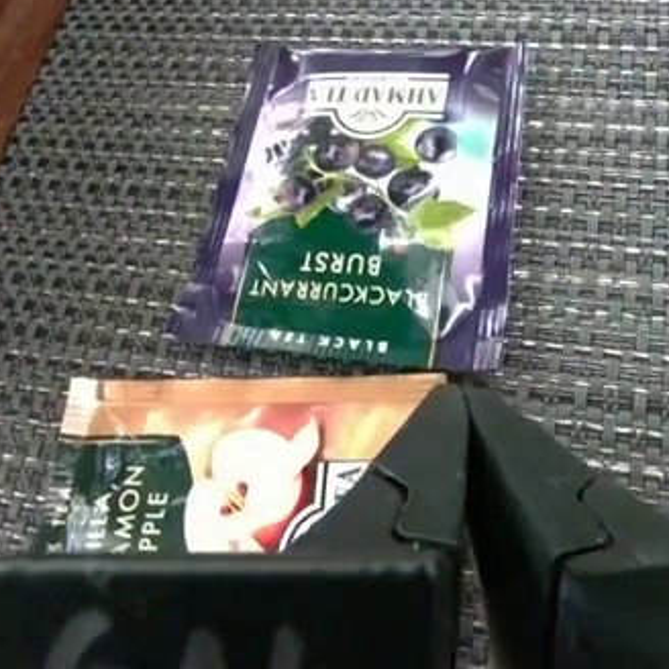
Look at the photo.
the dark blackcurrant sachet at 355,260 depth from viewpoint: 13 centimeters
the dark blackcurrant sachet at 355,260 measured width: 6 centimeters
